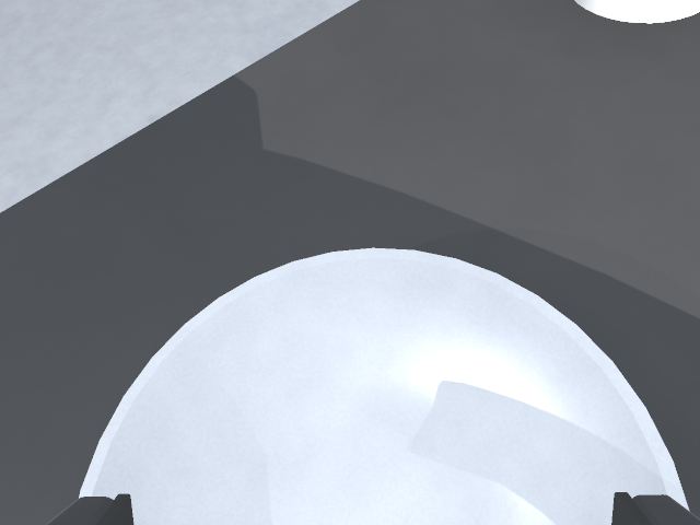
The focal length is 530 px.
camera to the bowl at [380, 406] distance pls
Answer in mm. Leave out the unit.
147
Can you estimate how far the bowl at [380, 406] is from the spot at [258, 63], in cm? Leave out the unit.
16.6
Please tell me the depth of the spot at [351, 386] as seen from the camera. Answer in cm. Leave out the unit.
15.0
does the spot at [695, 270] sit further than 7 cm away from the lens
Yes
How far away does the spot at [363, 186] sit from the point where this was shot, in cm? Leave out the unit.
19.4
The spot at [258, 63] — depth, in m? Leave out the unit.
0.240
